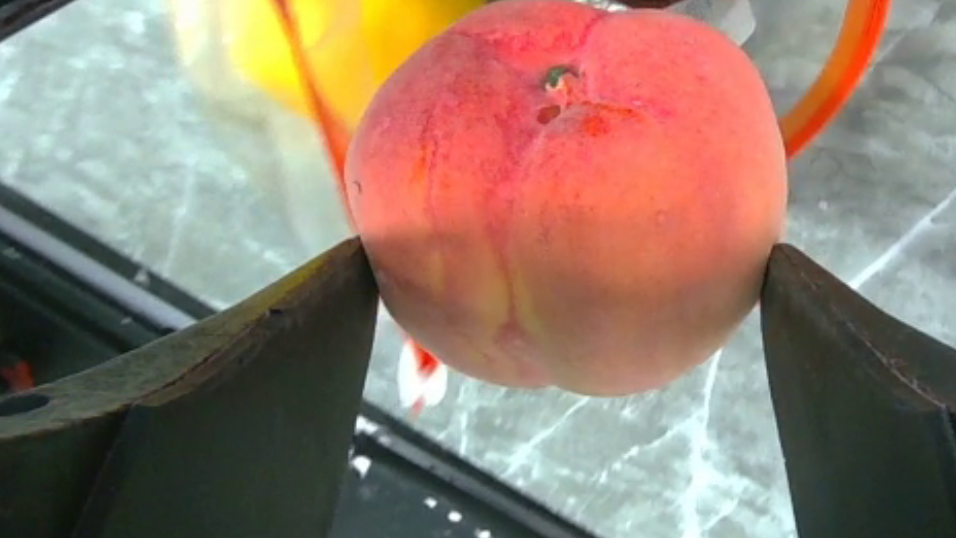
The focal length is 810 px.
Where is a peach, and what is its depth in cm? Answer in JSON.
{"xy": [569, 198], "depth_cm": 12.2}
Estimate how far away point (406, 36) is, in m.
0.215
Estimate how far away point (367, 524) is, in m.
0.329
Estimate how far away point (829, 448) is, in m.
0.105
